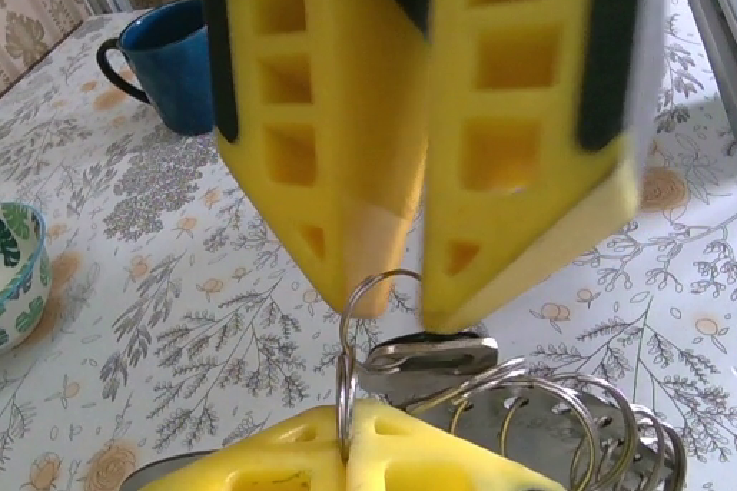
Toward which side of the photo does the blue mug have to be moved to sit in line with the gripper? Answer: right
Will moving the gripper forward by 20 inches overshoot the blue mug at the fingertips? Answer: yes
